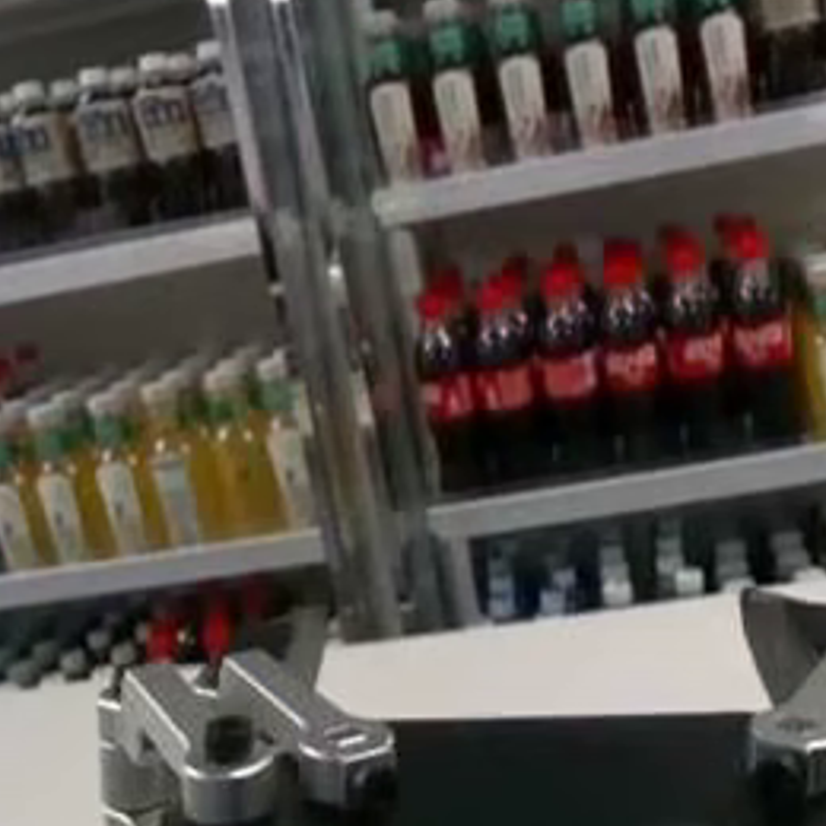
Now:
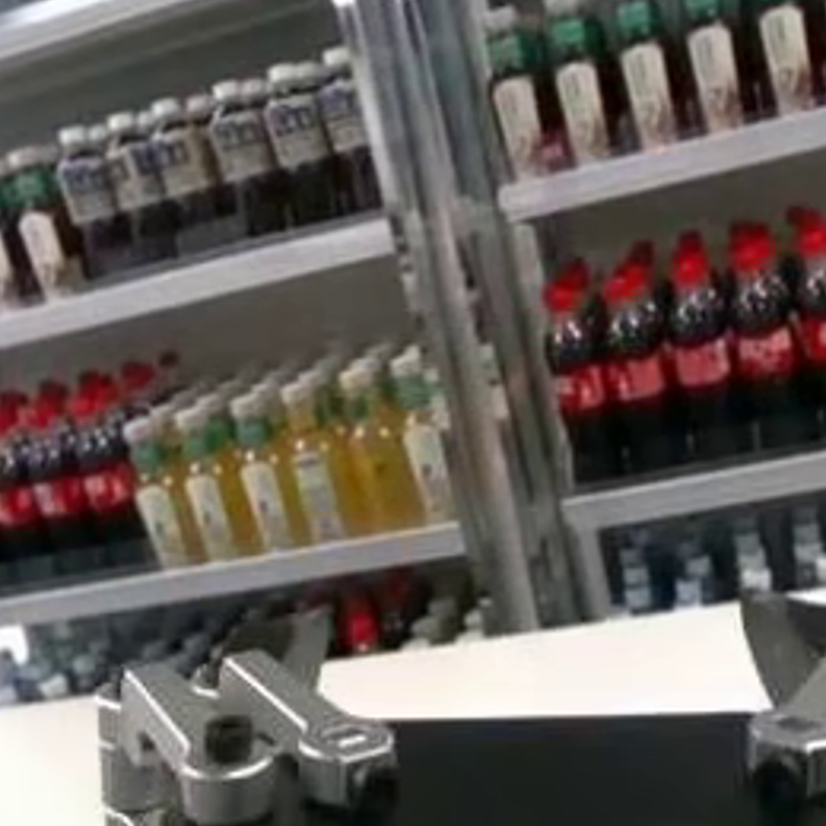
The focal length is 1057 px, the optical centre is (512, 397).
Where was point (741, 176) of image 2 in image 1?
[613, 193]
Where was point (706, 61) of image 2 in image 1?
[582, 78]
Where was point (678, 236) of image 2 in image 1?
[553, 248]
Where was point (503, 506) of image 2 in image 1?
[369, 514]
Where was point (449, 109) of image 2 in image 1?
[323, 110]
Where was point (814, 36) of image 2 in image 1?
[687, 59]
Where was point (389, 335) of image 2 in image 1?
[256, 336]
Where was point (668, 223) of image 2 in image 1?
[544, 235]
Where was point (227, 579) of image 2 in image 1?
[80, 583]
